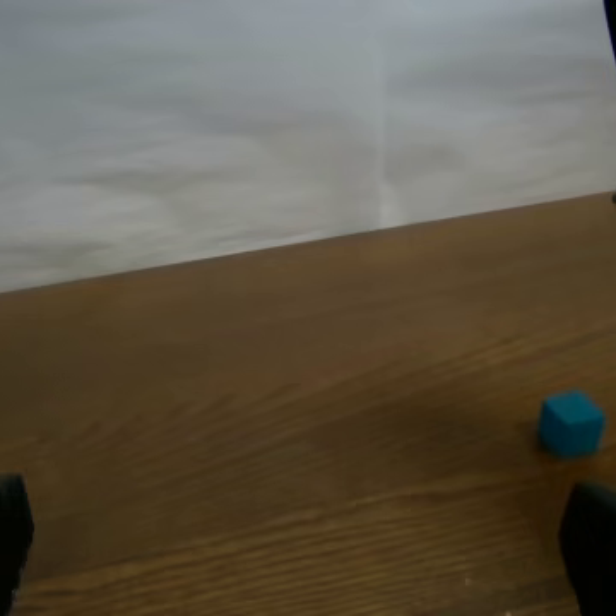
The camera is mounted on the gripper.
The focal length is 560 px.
[request] Robot, how far are your fingertips from the blue cube at (572,425)?
[reply] 284 millimeters
